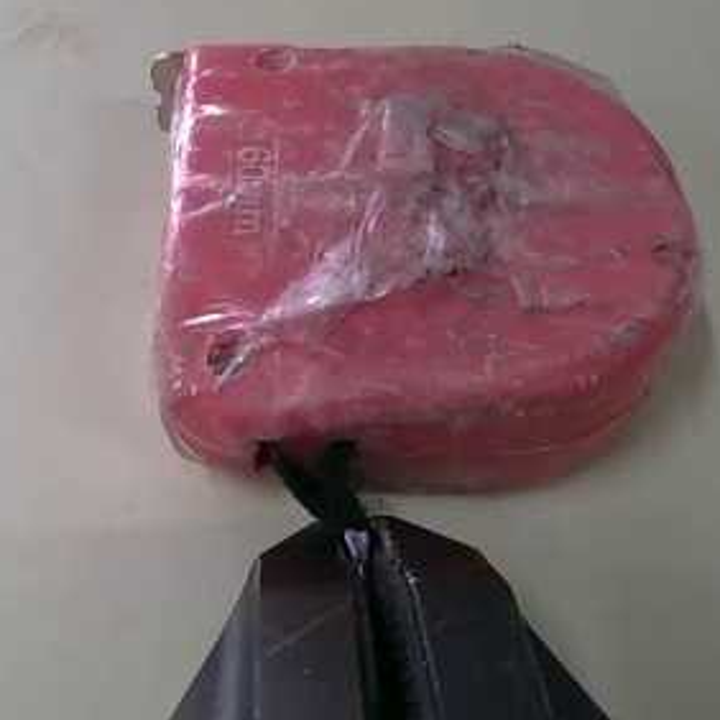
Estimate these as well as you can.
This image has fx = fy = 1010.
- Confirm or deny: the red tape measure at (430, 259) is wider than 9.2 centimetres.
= no
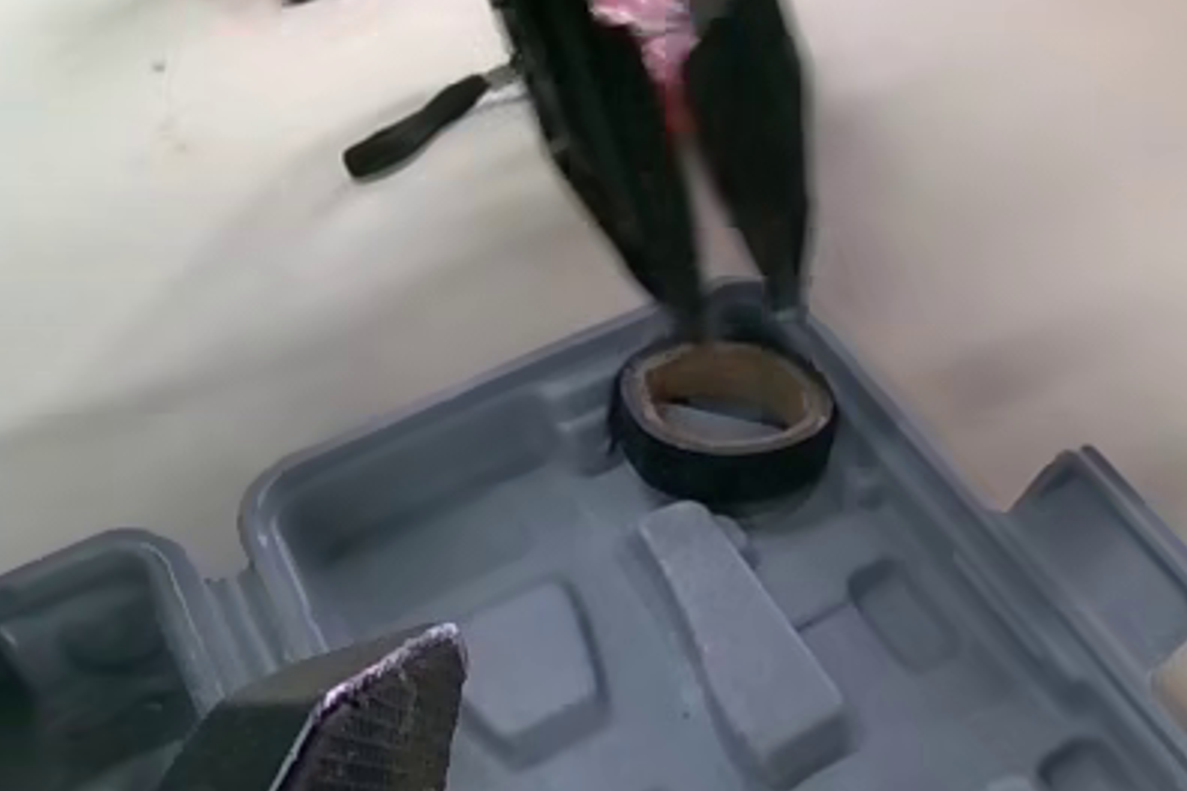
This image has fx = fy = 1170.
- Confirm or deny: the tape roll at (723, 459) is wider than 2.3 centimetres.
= yes
